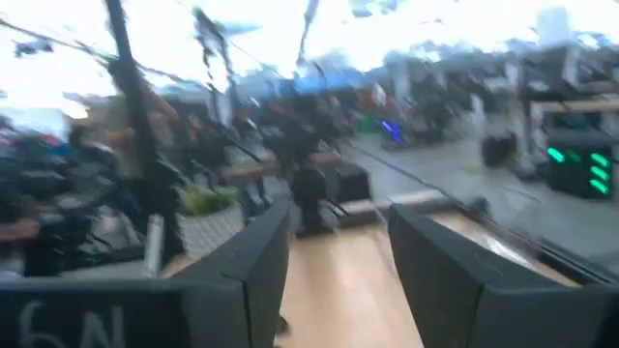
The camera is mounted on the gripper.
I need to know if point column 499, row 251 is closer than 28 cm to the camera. no
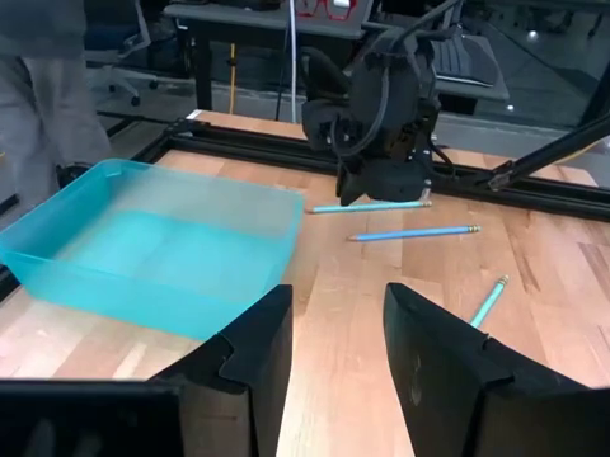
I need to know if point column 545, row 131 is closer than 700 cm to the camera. yes
